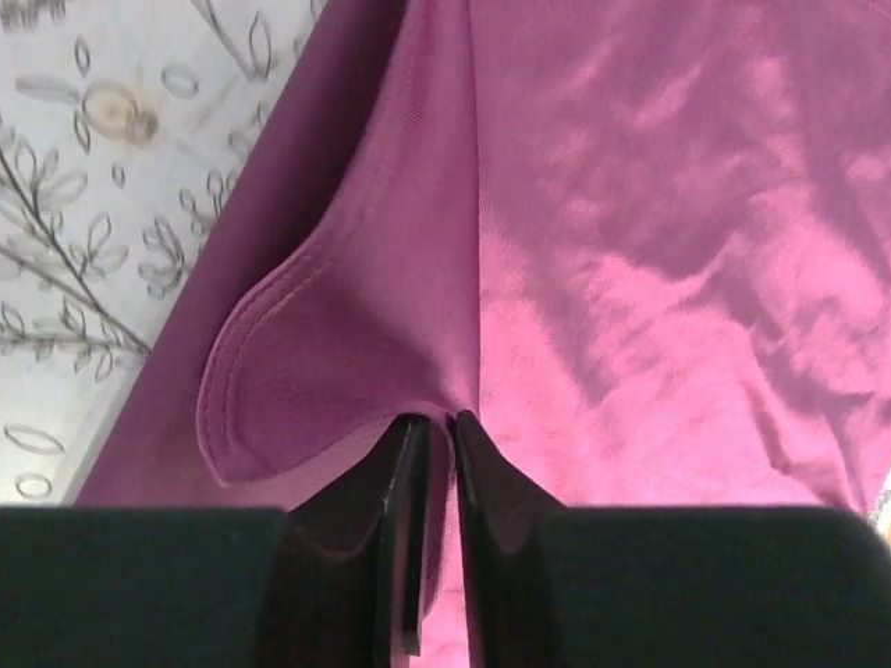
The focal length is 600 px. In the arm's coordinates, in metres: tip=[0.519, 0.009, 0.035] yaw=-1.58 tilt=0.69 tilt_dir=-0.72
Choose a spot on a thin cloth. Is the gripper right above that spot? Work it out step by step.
Thin cloth: pixel (629, 237)
Where the gripper would land: (416, 395)
Offset right in the picture ≈ 0.072 m
Offset up in the picture ≈ 0.036 m
Picture right, in the arm's axes = (cos(yaw), sin(yaw)) = (cos(-1.58), sin(-1.58)) = (-0.009, -1.000)
Picture up, in the arm's axes = (-sin(yaw), cos(yaw)) = (1.000, -0.009)
Move = offset right × picture right + offset up × picture up = 0.072 × (-0.009, -1.000) + 0.036 × (1.000, -0.009) = (0.035, -0.072) m
New position = tip + move = (0.519, 0.009) + (0.035, -0.072) = (0.554, -0.063) m
Length of the move = √(0.035² + (-0.072)²) = 0.080 m
Lined up (within 0.02 m)? 0.080 ≥ 0.02, so no
